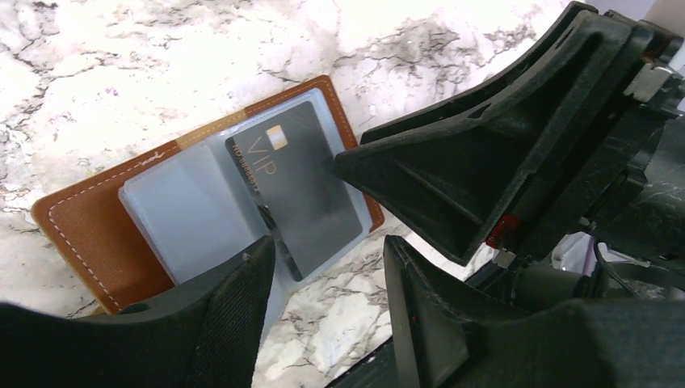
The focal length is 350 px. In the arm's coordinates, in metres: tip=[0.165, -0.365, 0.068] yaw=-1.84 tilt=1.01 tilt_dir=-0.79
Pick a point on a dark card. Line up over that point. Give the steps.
Dark card: at (281, 153)
Going straight down, the gripper lands at: (279, 230)
Offset right in the picture ≈ 0.001 m
Offset up in the picture ≈ 0.040 m
Picture right, in the arm's axes = (cos(yaw), sin(yaw)) = (cos(-1.84), sin(-1.84)) = (-0.266, -0.964)
Picture up, in the arm's axes = (-sin(yaw), cos(yaw)) = (0.964, -0.266)
Move = offset right × picture right + offset up × picture up = 0.001 × (-0.266, -0.964) + 0.040 × (0.964, -0.266) = (0.038, -0.012) m
Target = tip + move = (0.165, -0.365) + (0.038, -0.012) = (0.203, -0.377) m
Length of the move = √(0.038² + (-0.012)²) = 0.040 m
Lined up to begin with (within 0.02 m)? 0.040 ≥ 0.02, so no
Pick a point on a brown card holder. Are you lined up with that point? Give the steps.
Brown card holder: at (84, 221)
Going straight down, the gripper lands at: (279, 230)
Offset right in the picture ≈ -0.083 m
Offset up in the picture ≈ 0.011 m
Picture right, in the arm's axes = (cos(yaw), sin(yaw)) = (cos(-1.84), sin(-1.84)) = (-0.266, -0.964)
Picture up, in the arm's axes = (-sin(yaw), cos(yaw)) = (0.964, -0.266)
Move = offset right × picture right + offset up × picture up = -0.083 × (-0.266, -0.964) + 0.011 × (0.964, -0.266) = (0.033, 0.077) m
Target = tip + move = (0.165, -0.365) + (0.033, 0.077) = (0.198, -0.288) m
Length of the move = √(0.033² + 0.077²) = 0.084 m
Lined up (within 0.02 m)? 0.084 ≥ 0.02, so no
